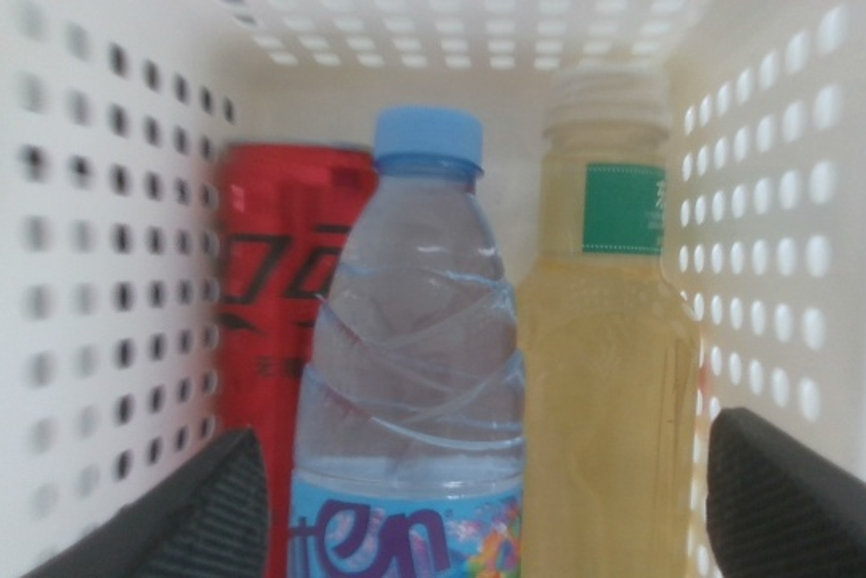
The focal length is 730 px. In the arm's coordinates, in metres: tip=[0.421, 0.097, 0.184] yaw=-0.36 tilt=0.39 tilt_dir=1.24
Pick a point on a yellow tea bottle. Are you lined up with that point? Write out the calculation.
Yellow tea bottle: pixel (608, 370)
Where the gripper would land: (491, 412)
Offset right in the picture ~ 0.035 m
Offset up in the picture ~ 0.008 m
Picture right, in the arm's axes = (cos(yaw), sin(yaw)) = (cos(-0.36), sin(-0.36)) = (0.936, -0.352)
Picture up, in the arm's axes = (-sin(yaw), cos(yaw)) = (0.352, 0.936)
Move = offset right * picture right + offset up * picture up = 0.035 * (0.936, -0.352) + 0.008 * (0.352, 0.936) = (0.036, -0.005) m
Target = tip + move = (0.421, 0.097) + (0.036, -0.005) = (0.457, 0.092) m
Length of the move = sqrt(0.036**2 + (-0.005)**2) = 0.036 m
Lined up (within 0.02 m)? 0.036 >= 0.02, so no
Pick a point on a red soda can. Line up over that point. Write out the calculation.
Red soda can: pixel (278, 321)
Where the gripper would land: (491, 412)
Offset right in the picture ~ -0.068 m
Offset up in the picture ~ 0.026 m
Picture right, in the arm's axes = (cos(yaw), sin(yaw)) = (cos(-0.36), sin(-0.36)) = (0.936, -0.352)
Picture up, in the arm's axes = (-sin(yaw), cos(yaw)) = (0.352, 0.936)
Move = offset right * picture right + offset up * picture up = -0.068 * (0.936, -0.352) + 0.026 * (0.352, 0.936) = (-0.054, 0.048) m
Target = tip + move = (0.421, 0.097) + (-0.054, 0.048) = (0.367, 0.145) m
Length of the move = sqrt((-0.054)**2 + 0.048**2) = 0.072 m
Lined up before moving (within 0.02 m)? 0.072 >= 0.02, so no
